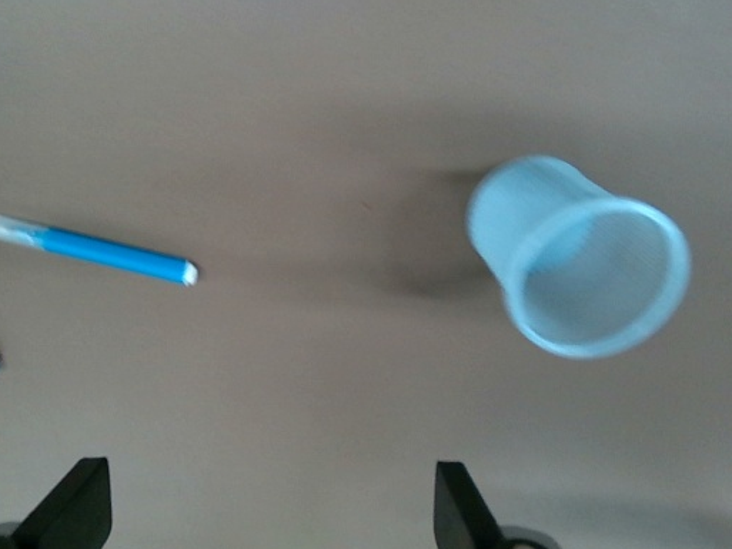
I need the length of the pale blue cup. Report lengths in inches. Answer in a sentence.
Judging from the image, the pale blue cup is about 5.1 inches long.

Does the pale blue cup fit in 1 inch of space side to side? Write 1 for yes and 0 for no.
0

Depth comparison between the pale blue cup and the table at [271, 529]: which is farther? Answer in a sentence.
Of the pale blue cup and the table, the more distant from the viewpoint is the table.

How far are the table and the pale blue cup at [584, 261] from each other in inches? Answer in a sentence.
The pale blue cup lies at a distance from the table of about 13.7 inches.

